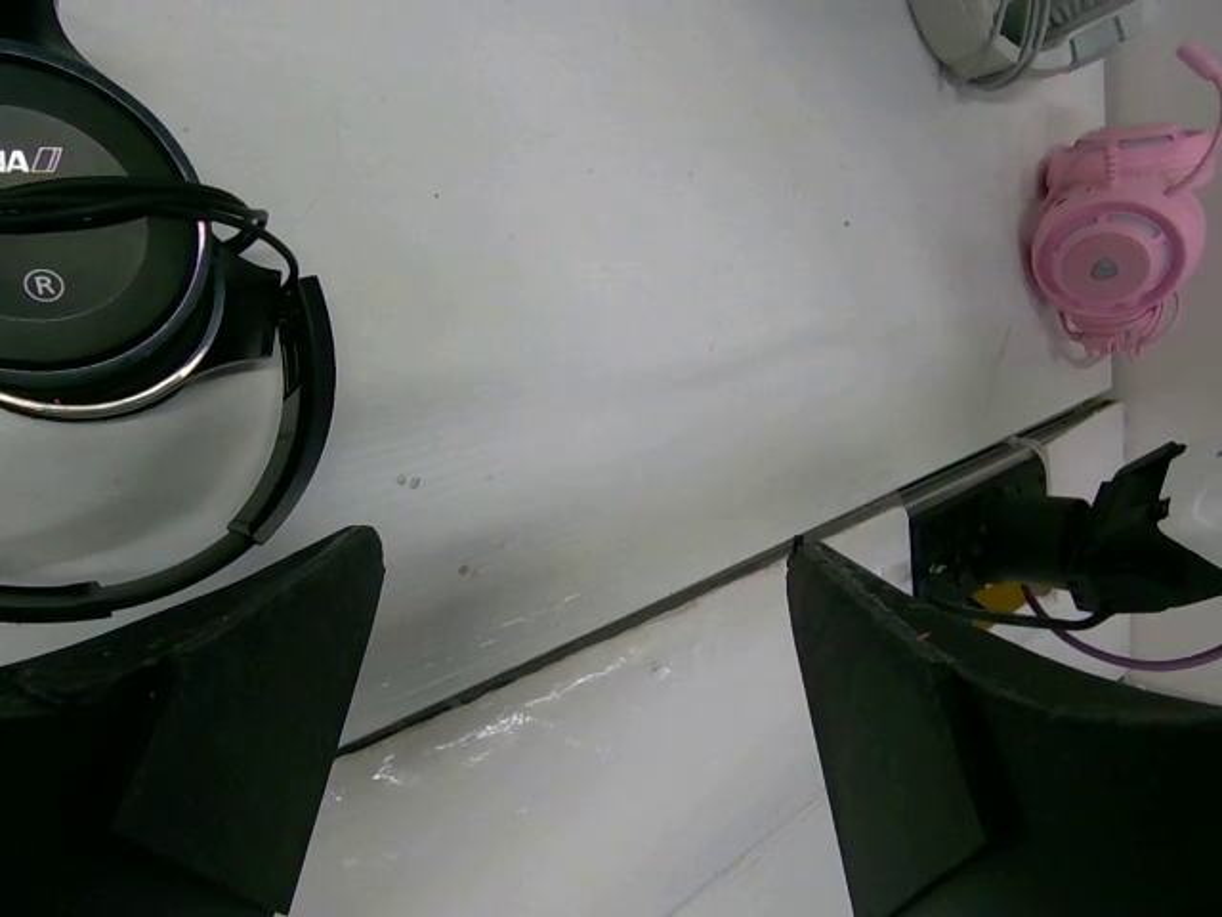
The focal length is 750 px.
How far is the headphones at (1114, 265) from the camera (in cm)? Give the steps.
Physical size ≈ 16.1 cm
Opposite edges: (1102, 353), (1135, 128)
Size in the image = sqrt((1135 - 1102)^2 + (353 - 128)^2) = 227 px
Depth = focal length * physical size / size in the image = 750 * 16.1 / 227 = 53.2 cm
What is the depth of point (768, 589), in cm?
39.3
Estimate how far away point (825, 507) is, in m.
0.429
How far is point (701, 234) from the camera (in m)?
0.354
